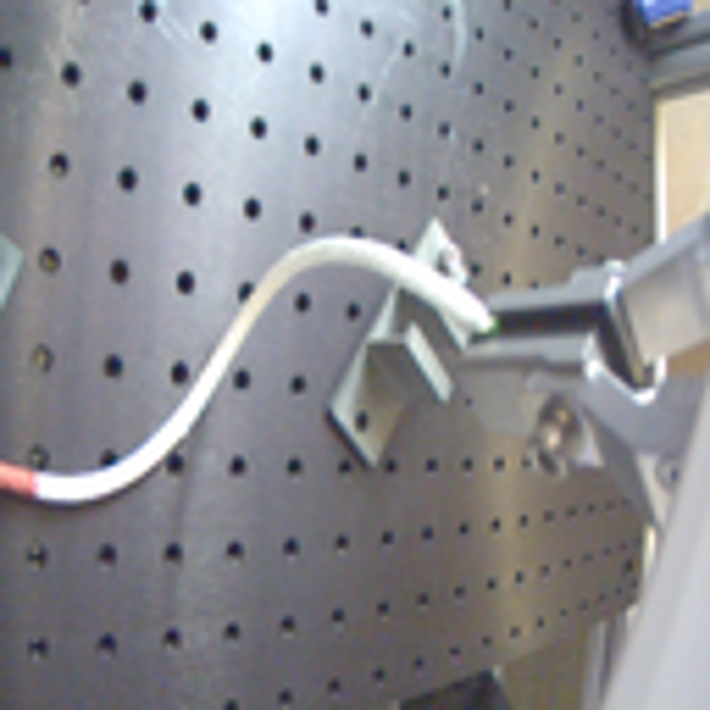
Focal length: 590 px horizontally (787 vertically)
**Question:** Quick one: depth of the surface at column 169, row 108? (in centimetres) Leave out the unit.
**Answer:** 19.8

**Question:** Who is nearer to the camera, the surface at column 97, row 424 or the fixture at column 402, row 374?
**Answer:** surface at column 97, row 424

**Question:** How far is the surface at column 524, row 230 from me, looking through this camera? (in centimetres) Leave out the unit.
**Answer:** 31.5

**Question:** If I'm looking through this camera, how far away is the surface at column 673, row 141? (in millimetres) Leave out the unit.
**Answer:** 811

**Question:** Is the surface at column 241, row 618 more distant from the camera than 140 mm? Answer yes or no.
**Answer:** yes

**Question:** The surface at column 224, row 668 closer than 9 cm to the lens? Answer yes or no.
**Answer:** no

